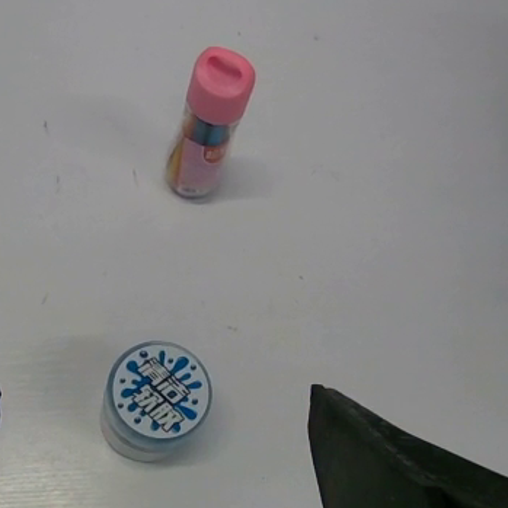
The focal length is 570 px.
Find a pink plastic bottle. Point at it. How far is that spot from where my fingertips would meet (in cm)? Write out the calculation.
Where the fingertips would meet: pixel (149, 395), depth ≈ 14.9 cm
Pink plastic bottle: pixel (223, 74), depth ≈ 37.0 cm
Forward = object depth - fingertip depth = 37.0 - 14.9 = 22.1 cm
Right of the fingertips ≈ 3.9 cm
Down from the fingertips ≈ -18.3 cm
Total distance = sqrt(forward^2 + right^2 + down^2) = sqrt(22.1^2 + 3.9^2 + (-18.3)^2) = 29.0 cm
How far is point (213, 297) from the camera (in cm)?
44.8
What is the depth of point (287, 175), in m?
0.505
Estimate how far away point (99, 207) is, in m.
0.461
